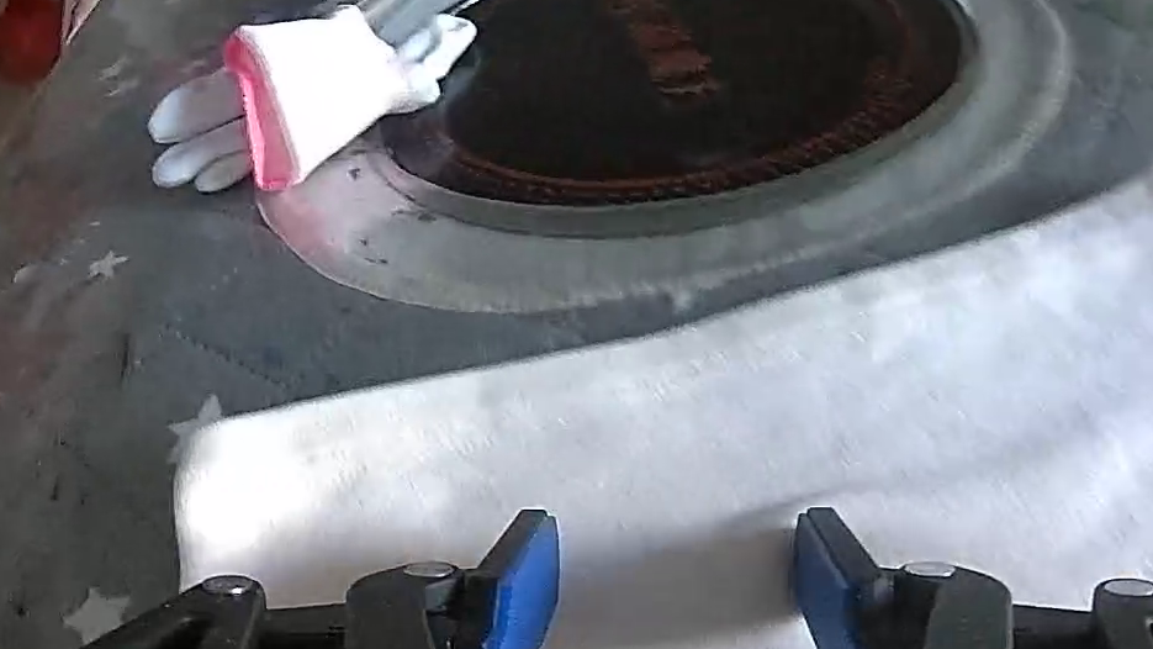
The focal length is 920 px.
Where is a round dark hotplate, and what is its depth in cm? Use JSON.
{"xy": [703, 64], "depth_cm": 33.2}
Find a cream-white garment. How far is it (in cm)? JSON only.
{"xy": [1141, 381], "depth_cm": 18.8}
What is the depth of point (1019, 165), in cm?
26.1
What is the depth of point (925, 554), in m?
0.166
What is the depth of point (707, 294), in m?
0.237
